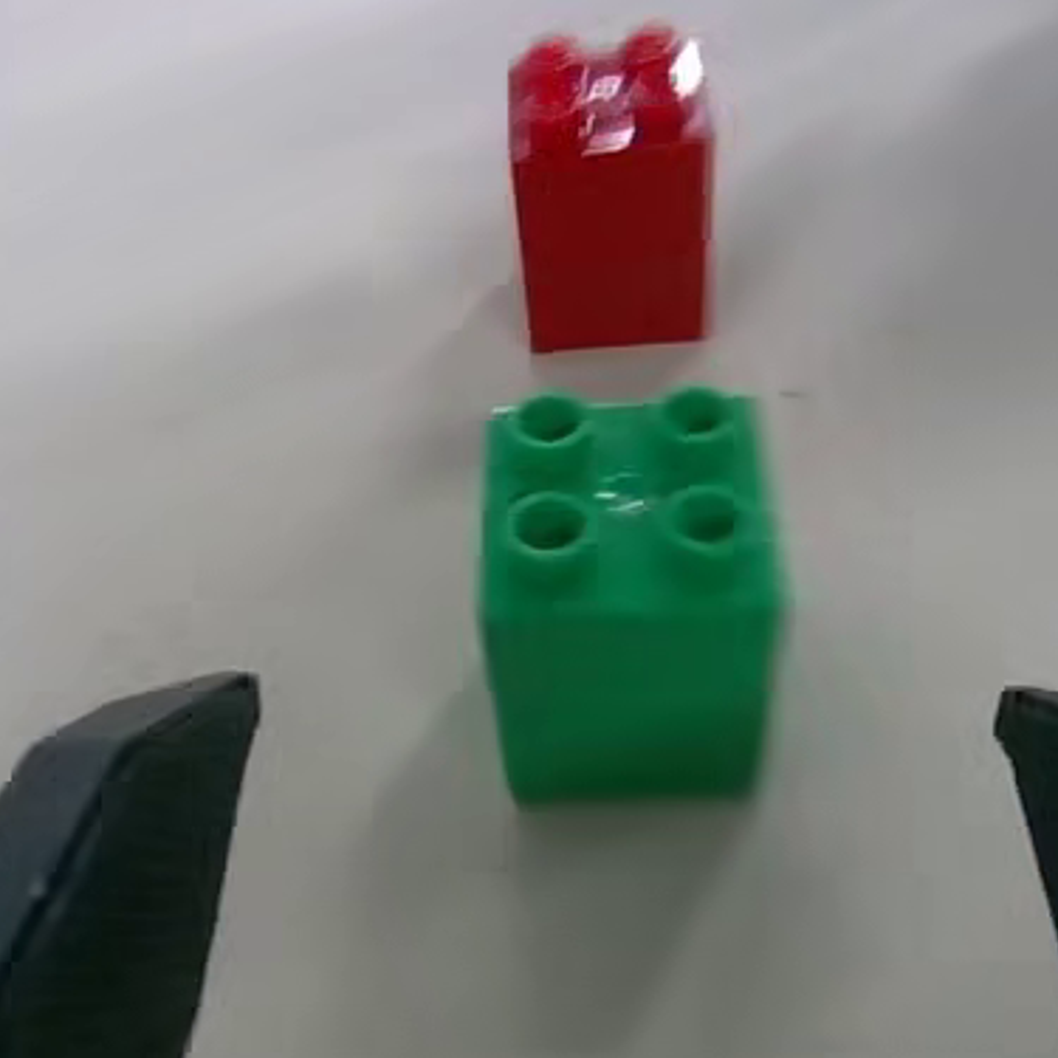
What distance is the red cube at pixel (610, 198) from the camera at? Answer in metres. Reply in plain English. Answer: Looking through the camera, the red cube at pixel (610, 198) is about 0.186 m away.
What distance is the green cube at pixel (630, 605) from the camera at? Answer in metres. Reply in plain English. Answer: Looking through the camera, the green cube at pixel (630, 605) is about 0.119 m away.
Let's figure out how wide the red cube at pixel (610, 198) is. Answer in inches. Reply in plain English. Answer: Edge to edge, the red cube at pixel (610, 198) spans 1.3 in.
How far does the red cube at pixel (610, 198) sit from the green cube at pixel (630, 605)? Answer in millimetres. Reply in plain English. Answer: In the real scene, the green cube at pixel (630, 605) and the red cube at pixel (610, 198) are separated by 97 mm, point to point.
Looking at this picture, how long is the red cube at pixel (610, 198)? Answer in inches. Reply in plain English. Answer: In real life, the red cube at pixel (610, 198) is about 2.0 in long.
